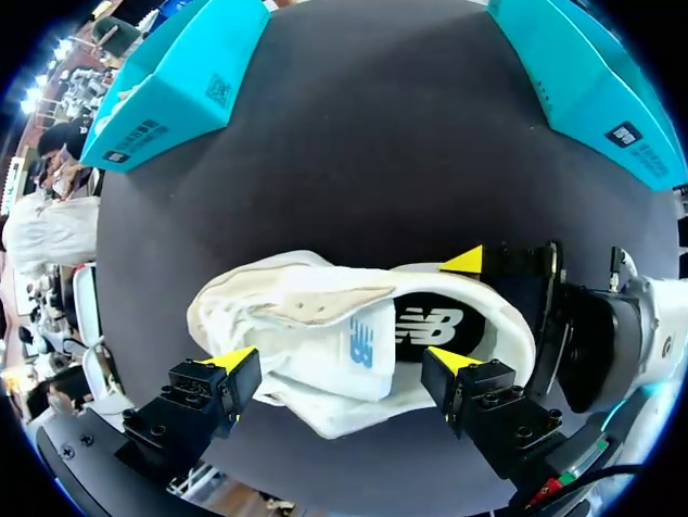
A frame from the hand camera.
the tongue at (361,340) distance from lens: 115 millimeters.
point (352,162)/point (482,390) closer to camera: Point (482,390).
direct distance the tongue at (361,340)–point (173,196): 333 millimeters.
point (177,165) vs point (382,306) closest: Point (382,306).
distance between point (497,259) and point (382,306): 96 millimeters.
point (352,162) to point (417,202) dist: 73 millimeters.
